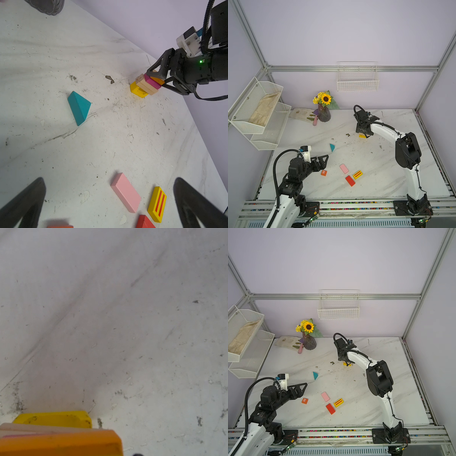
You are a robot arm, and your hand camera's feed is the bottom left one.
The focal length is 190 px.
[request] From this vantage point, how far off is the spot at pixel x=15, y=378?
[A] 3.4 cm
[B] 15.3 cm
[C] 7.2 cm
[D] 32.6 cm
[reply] [B] 15.3 cm
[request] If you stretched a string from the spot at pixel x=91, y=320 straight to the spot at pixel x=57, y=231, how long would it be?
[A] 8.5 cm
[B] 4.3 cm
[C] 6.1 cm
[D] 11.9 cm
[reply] [A] 8.5 cm
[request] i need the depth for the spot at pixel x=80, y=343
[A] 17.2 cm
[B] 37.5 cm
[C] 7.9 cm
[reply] [A] 17.2 cm
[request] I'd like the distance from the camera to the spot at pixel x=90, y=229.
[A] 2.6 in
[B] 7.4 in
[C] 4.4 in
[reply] [B] 7.4 in
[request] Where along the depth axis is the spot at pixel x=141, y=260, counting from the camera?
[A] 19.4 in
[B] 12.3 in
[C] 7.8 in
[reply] [C] 7.8 in
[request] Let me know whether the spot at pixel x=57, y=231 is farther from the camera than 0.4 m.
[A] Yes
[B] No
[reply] [B] No
